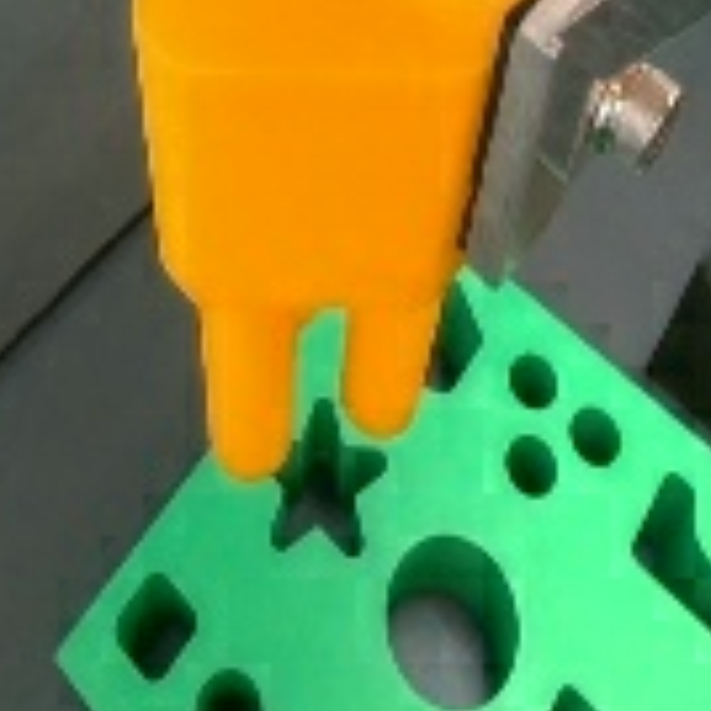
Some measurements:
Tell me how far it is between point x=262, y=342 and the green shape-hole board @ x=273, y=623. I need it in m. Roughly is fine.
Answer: 0.20 meters
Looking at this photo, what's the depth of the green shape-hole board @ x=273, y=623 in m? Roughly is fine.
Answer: 0.34 meters
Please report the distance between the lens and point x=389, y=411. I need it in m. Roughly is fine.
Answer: 0.19 meters
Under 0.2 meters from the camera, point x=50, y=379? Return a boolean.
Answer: False
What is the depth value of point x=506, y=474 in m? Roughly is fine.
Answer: 0.37 meters
